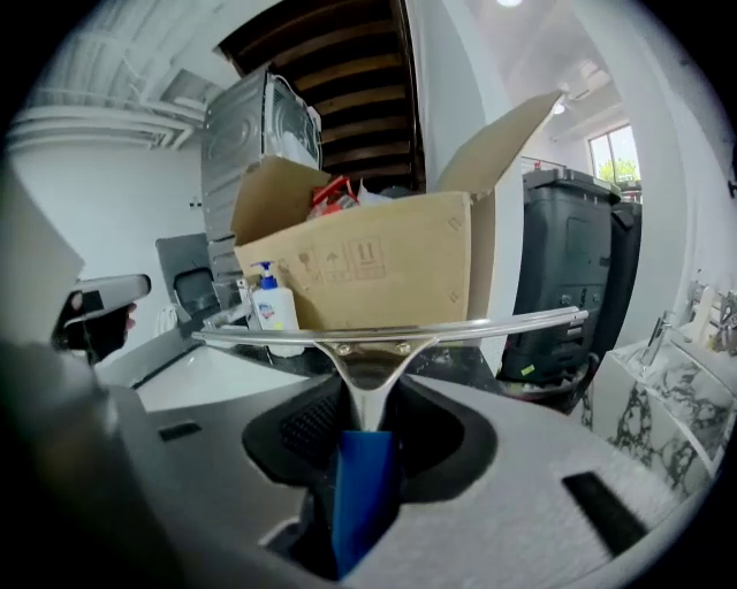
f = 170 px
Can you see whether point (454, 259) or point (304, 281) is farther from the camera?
point (304, 281)
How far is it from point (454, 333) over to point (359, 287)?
211mm
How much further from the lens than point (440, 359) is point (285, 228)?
285mm
